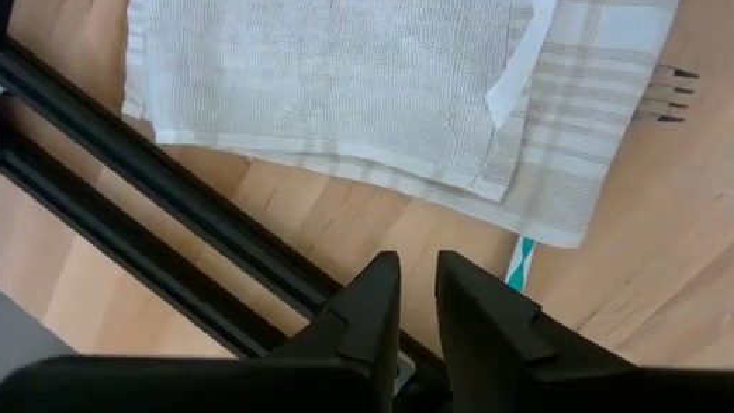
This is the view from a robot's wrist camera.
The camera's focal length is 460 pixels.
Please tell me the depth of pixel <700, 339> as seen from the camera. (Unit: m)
0.224 meters
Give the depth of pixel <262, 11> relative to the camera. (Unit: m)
0.226 meters
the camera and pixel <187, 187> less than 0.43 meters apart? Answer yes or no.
Yes
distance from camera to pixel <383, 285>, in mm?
86 millimeters
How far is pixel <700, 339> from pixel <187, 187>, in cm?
28.8 centimeters
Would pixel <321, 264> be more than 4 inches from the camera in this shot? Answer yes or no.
Yes
